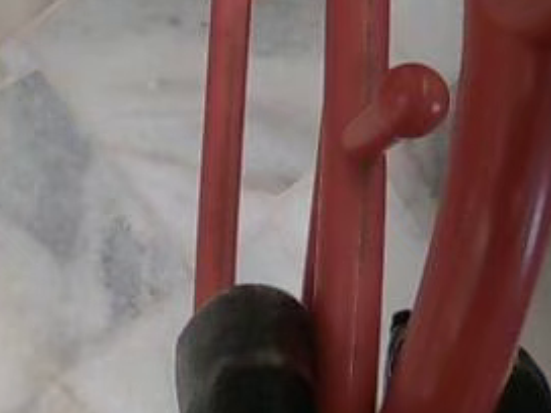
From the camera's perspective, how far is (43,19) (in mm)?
834

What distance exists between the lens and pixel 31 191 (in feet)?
2.508

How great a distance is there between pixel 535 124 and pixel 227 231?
74mm

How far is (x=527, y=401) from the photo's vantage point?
6.6 cm

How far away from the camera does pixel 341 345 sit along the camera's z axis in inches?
3.03

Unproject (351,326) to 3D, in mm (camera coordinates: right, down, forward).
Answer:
(7, 11, 77)

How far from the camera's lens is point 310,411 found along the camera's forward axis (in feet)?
0.223

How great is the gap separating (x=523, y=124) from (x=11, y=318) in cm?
71.3

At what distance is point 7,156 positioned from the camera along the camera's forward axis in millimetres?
774

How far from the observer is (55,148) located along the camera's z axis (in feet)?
2.572

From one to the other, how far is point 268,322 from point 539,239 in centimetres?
2.8

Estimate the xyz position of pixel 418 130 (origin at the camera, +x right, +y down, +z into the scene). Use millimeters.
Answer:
(12, -6, 71)

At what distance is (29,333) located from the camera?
71.5 centimetres

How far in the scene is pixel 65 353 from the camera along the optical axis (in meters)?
0.714

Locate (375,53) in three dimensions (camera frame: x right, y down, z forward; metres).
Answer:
(0.010, -0.016, 0.085)
